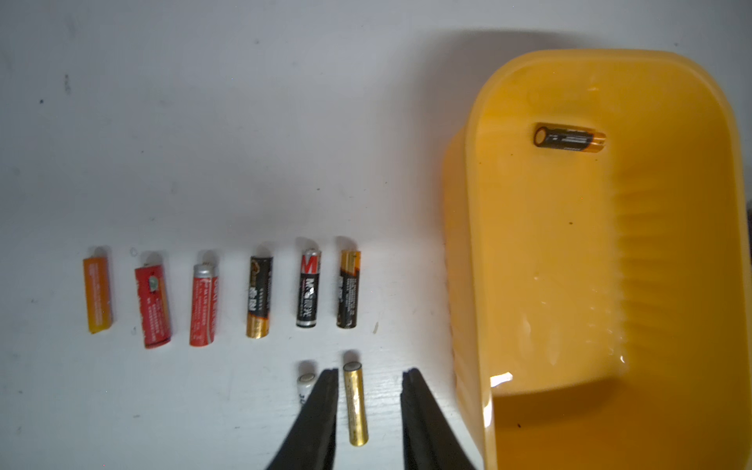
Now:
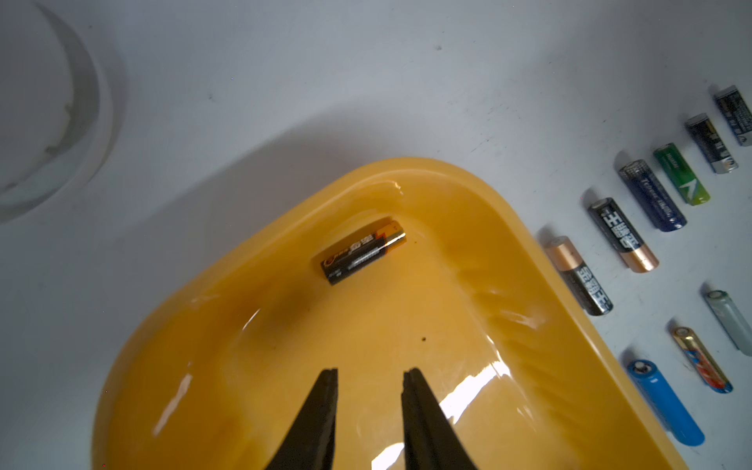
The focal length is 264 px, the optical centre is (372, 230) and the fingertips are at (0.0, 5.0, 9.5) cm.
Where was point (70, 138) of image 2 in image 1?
out of view
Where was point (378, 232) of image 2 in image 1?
[589, 132]
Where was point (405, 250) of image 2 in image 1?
[588, 160]
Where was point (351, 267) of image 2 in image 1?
[563, 140]
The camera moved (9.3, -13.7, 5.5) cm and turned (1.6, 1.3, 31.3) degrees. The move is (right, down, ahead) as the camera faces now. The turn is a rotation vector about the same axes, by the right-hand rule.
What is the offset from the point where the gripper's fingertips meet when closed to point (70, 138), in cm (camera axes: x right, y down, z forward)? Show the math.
Same point in image 1: out of view, so can't triangulate
Estimated depth ≈ 13.4 cm
Right of the camera ≈ -15.4 cm
Down from the camera ≈ -4.4 cm
Offset = (right, down, depth) - fingertips = (-15.4, -4.4, 13.4) - (0.0, 5.0, 9.5) = (-15.4, -9.4, 3.9) cm
Between the fingers? no
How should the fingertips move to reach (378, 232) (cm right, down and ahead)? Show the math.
Same point in image 1: (589, 132)
Lens distortion: small
Corrected for the turn = (589, 132) rotated by (-1.6, -1.3, -31.3) degrees = (499, 48)
Disparity in y = 48 - 232 = -184 px
Pixels from centre = 48 - 230 = -182 px
Depth = (focal length · move down - pixels from centre · move ahead) / disparity = (264 · (-13.7) - (-182) · 5.5) / (-184) = (-3616.8 - (-1001)) / (-184) = -2615.8 / (-184) = 14.2 cm
Right of the camera = (x - centre x) · depth / focal length = (378 - 372) · 14.2 / 264 = 0.3 cm
Down from the camera = (y - centre y) · depth / focal length = (232 - 230) · 14.2 / 264 = 0.1 cm
Offset = (right, down, depth) - fingertips = (0.3, 0.1, 14.2) - (0.0, 5.0, 9.5) = (0.3, -4.9, 4.7) cm
Between the fingers? no
